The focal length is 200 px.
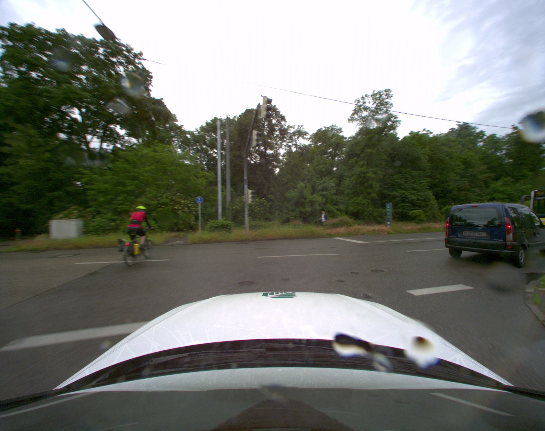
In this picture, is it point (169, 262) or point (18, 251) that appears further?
point (18, 251)

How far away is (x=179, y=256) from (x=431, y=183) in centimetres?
3269

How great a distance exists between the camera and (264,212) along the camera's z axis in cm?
2151

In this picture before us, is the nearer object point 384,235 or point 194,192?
point 384,235

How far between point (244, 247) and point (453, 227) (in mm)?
7918

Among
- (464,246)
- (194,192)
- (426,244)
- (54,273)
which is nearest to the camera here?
(54,273)

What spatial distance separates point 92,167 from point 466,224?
23124 mm

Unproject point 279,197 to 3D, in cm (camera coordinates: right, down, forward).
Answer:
(41, -196, 2397)

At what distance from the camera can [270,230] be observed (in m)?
13.2

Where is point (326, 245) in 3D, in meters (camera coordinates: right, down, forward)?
(2.34, 1.45, 9.64)

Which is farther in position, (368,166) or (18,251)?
(368,166)

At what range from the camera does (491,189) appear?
27382mm

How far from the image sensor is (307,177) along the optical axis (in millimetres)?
32306

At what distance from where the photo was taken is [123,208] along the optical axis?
15.1 meters

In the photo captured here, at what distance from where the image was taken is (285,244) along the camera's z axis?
1074cm

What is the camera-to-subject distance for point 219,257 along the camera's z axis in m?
7.25

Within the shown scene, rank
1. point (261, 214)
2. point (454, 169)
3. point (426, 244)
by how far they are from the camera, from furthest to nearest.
point (454, 169)
point (261, 214)
point (426, 244)

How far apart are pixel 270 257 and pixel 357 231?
9.91m

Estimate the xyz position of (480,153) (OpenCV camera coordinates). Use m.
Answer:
(35.83, -10.49, 35.84)

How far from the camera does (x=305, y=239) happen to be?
13.0m

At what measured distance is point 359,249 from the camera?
8489 mm

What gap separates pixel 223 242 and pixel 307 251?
5.82 meters

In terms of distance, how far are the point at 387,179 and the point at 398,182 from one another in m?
1.19
